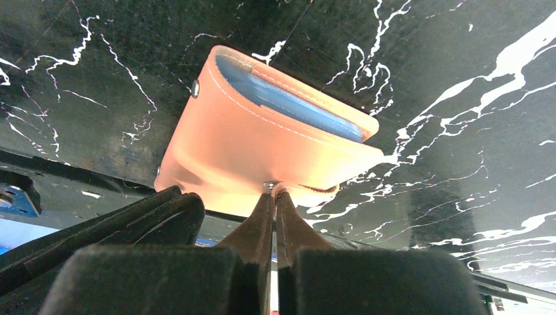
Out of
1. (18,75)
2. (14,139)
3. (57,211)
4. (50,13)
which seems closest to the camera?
(50,13)

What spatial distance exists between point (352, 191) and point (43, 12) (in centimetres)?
16.1

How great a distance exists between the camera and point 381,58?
0.311 ft

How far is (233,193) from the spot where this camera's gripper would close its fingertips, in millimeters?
23

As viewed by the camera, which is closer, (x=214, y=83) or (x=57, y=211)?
(x=214, y=83)

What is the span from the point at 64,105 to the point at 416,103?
15.0cm

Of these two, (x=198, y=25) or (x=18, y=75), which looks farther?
(x=18, y=75)

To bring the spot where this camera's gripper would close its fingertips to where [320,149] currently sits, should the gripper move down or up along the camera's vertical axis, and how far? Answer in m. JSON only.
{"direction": "up", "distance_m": 0.024}

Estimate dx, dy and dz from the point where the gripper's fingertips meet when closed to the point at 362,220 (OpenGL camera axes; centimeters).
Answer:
(6.5, -2.5, -6.2)

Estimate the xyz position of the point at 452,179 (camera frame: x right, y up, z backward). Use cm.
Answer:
(9.6, -1.0, -15.5)

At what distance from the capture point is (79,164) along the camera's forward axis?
0.170m

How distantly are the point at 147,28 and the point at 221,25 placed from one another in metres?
0.025

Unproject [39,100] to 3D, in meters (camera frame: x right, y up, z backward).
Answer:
(-0.106, 0.026, -0.125)

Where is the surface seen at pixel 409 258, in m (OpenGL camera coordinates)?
(0.015, -0.011, -0.033)

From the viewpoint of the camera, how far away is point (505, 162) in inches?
5.43

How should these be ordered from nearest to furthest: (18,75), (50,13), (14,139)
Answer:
(50,13) < (18,75) < (14,139)

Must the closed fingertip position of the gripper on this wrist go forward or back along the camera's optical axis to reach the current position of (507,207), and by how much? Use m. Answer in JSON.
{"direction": "forward", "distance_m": 0.029}

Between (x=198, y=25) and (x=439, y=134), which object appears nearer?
(x=198, y=25)

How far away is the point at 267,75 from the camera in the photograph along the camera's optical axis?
10.1 cm

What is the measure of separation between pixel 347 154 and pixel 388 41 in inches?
1.78

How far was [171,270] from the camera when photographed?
1.25 inches

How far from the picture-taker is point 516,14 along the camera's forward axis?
8.0 cm

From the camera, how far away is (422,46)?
90mm

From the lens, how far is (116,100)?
121 millimetres

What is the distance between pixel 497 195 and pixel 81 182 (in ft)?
0.902

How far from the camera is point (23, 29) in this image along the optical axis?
0.312 ft

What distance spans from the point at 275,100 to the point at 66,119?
0.345 feet
